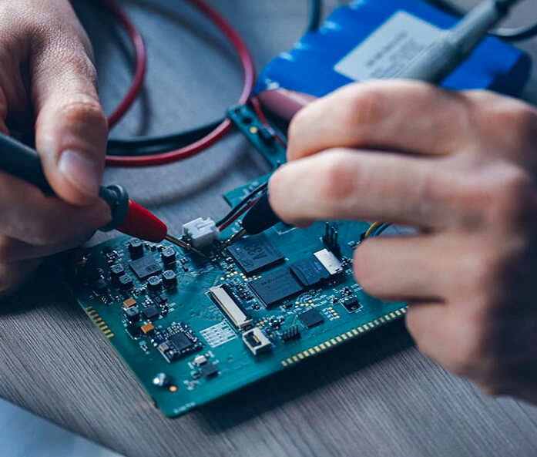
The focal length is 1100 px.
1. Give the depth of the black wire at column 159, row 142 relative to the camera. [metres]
0.433
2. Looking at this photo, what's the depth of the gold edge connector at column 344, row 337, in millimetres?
358
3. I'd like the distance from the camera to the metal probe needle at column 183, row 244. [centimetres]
38.0
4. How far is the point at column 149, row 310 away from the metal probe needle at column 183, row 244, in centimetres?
3.0
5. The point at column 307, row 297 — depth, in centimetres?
36.9
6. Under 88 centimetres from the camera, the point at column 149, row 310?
yes
